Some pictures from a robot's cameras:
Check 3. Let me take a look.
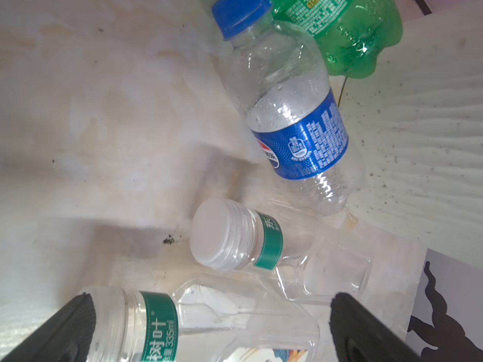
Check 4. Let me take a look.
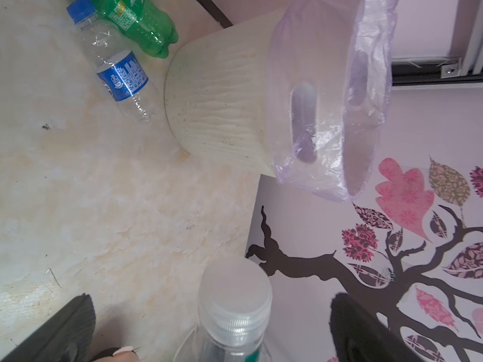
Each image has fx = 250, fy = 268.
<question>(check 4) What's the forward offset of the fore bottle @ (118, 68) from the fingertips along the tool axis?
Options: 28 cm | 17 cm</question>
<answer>28 cm</answer>
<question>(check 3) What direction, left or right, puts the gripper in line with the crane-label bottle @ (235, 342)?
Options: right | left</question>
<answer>right</answer>
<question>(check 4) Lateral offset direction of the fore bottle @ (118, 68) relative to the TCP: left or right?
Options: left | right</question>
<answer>left</answer>
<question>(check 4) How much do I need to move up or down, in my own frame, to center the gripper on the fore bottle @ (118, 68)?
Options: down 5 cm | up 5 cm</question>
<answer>up 5 cm</answer>
